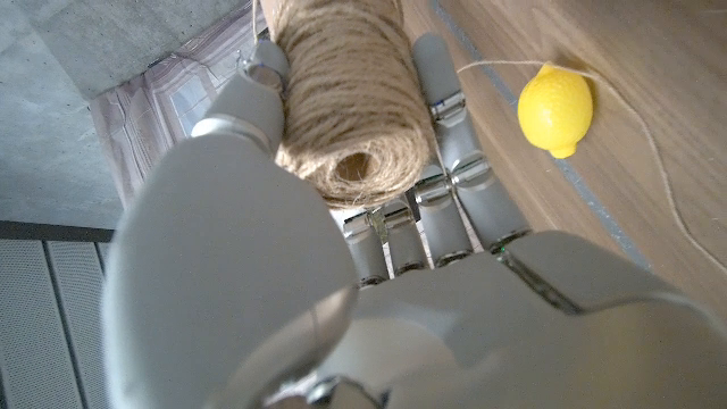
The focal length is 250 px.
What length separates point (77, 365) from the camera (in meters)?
1.011

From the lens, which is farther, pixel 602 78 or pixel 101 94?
pixel 101 94

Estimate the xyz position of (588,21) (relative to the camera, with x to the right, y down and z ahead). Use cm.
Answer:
(20.0, -15.1, 21.9)

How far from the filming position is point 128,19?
0.728 metres

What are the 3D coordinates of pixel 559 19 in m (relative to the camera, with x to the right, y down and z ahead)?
(0.191, -0.167, 0.240)

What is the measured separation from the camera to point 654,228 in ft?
0.850

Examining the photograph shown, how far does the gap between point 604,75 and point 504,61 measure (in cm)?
11.7

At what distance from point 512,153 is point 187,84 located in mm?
893

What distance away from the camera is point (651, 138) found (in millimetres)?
221

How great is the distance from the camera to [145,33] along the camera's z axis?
0.773 meters

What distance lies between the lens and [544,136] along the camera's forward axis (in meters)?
0.260

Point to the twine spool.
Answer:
(347, 96)

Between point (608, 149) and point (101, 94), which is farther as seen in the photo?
point (101, 94)

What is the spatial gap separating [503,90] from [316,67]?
14.01 inches

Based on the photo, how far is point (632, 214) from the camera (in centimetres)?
27.3

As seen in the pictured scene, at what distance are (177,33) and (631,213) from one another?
1.158 metres

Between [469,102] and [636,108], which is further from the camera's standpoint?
[469,102]

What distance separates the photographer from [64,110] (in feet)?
2.724
